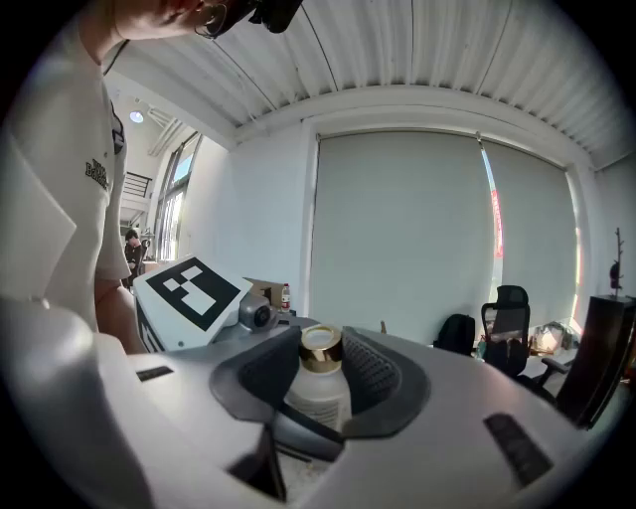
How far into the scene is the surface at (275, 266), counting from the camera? 1.39 meters
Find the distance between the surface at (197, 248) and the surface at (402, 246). 2.68 meters
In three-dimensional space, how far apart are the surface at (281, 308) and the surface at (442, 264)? 1.46 meters
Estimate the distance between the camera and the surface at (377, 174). 1.32 meters
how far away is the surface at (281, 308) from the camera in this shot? 1.21 meters
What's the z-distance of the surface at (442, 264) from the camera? 1.11 meters
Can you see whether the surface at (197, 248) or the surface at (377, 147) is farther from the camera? The surface at (197, 248)
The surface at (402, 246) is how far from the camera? 1.23 meters
